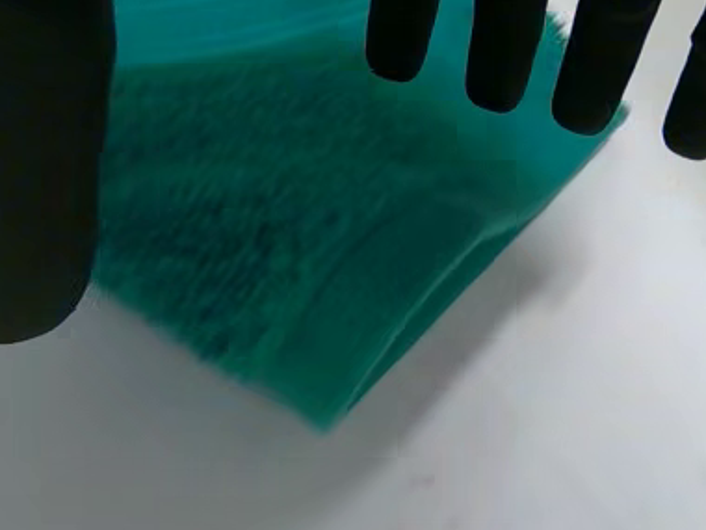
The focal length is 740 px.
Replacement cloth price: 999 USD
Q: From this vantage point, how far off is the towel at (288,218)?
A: ~6.5in
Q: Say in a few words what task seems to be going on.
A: Handling or folding a cloth
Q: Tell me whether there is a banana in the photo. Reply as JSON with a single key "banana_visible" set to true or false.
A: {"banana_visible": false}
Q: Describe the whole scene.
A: A piece of teal-green fabric with a fuzzy texture lies on or hangs just over a plain white surface, with one corner pointing toward the bottom of the photo. Dark gripper fingers reach in from the top and left edges, and a soft shadow falls beside the fabric.
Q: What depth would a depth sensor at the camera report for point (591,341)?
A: ~7.9in
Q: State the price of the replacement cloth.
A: The replacement cloth costs 999 USD.
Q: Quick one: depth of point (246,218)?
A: ~6.4in
